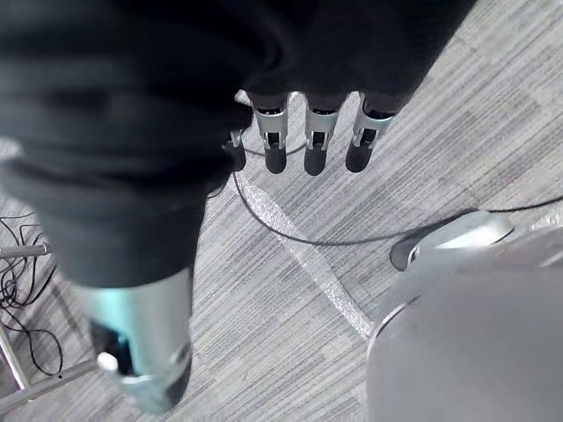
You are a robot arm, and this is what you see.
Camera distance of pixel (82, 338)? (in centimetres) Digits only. 85.7
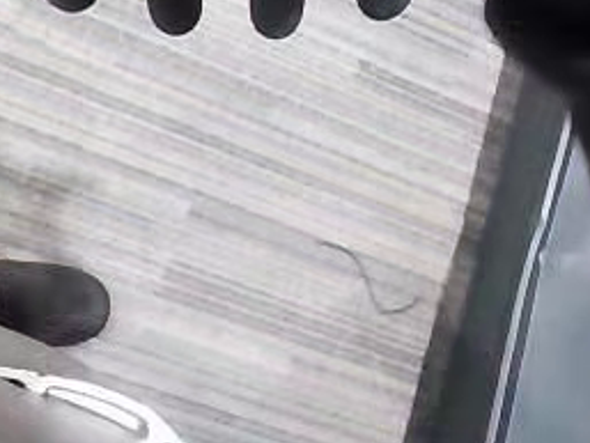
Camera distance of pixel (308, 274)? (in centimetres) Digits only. 64.0
